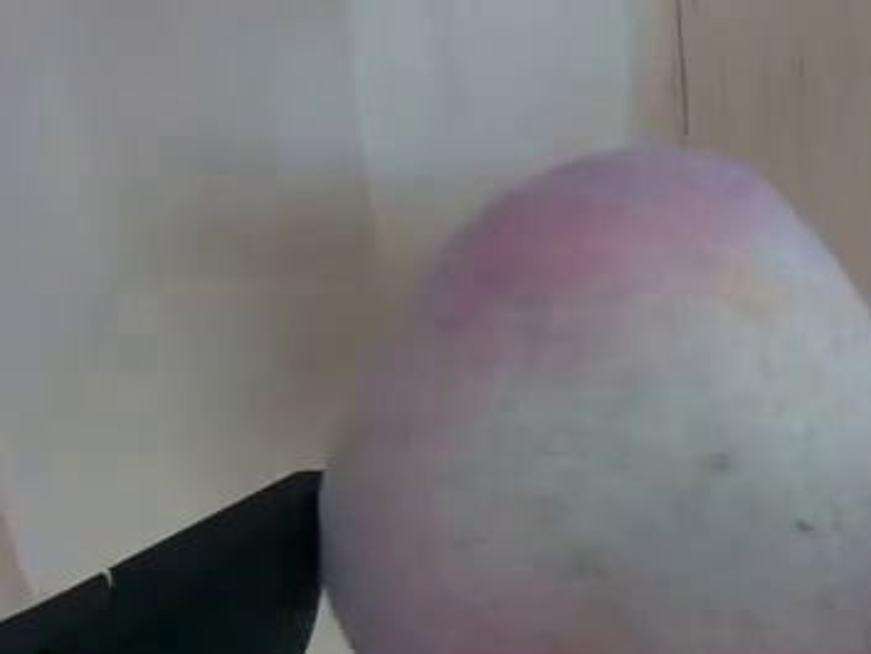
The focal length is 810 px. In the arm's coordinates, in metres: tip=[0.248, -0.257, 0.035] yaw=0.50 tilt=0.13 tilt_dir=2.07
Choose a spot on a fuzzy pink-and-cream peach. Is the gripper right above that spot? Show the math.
Fuzzy pink-and-cream peach: pixel (625, 482)
Going straight down, the gripper lands at: (626, 520)
Offset right in the image: about -0.003 m
Offset up in the image: about 0.017 m
Image right, in the arm's axes = (cos(yaw), sin(yaw)) = (cos(0.50), sin(0.50)) = (0.878, 0.479)
Image up, in the arm's axes = (-sin(yaw), cos(yaw)) = (-0.479, 0.878)
Move = offset right * image right + offset up * image up = -0.003 * (0.878, 0.479) + 0.017 * (-0.479, 0.878) = (-0.011, 0.013) m
Target = tip + move = (0.248, -0.257) + (-0.011, 0.013) = (0.237, -0.244) m
Distance to move = sqrt((-0.011)^2 + 0.013^2) = 0.017 m
Lined up (within 0.02 m)? 0.017 < 0.02, so yes
